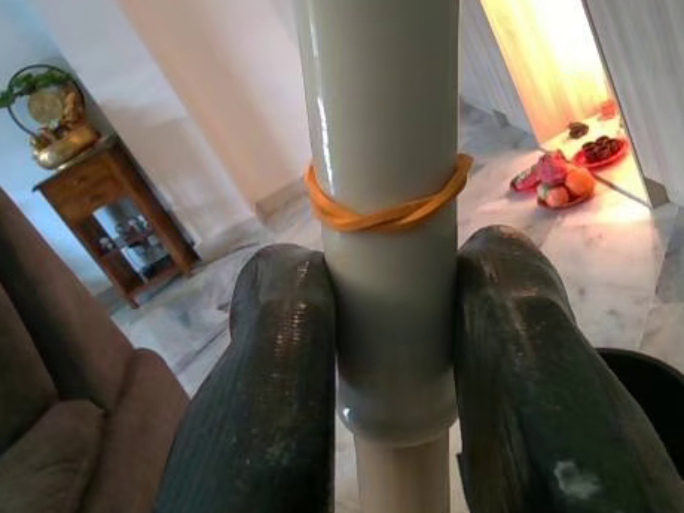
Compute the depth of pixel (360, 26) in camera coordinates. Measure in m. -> around 0.069 meters
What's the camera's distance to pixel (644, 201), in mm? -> around 1577 millimeters
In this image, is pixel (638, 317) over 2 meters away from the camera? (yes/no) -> no
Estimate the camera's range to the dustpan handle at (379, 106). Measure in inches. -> around 2.9 inches
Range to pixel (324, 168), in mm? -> around 82 millimeters
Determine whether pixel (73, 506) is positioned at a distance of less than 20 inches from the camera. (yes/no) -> no
